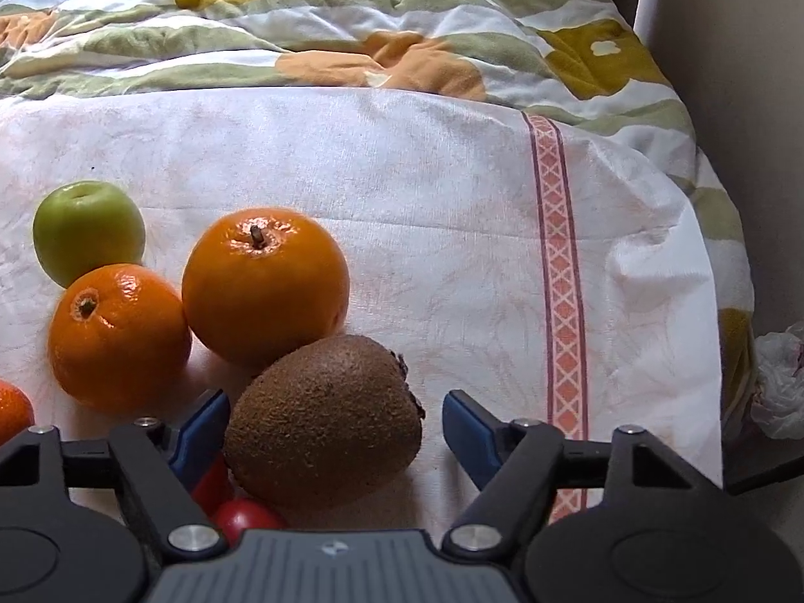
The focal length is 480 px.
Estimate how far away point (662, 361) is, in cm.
14.6
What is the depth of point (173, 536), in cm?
5.7
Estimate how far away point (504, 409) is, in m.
0.17
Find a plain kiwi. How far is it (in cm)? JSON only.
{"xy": [327, 425], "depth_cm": 13.2}
